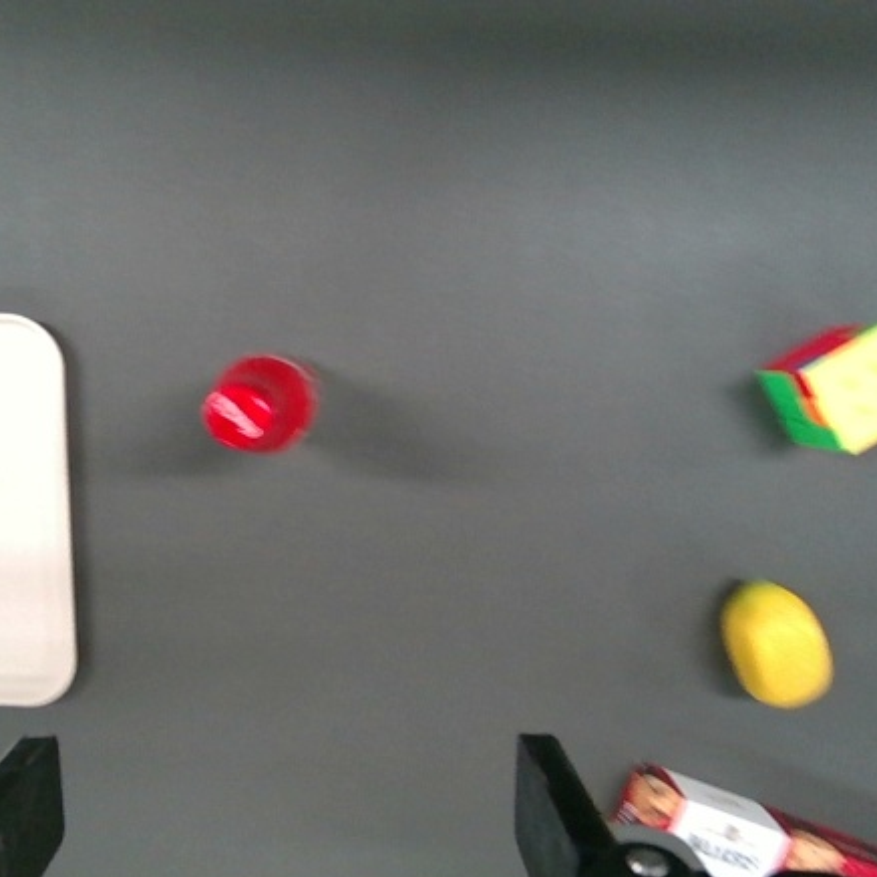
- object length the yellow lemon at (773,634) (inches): 3.2
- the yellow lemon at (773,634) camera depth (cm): 48.0
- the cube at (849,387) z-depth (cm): 44.5
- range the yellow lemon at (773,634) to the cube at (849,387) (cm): 15.6
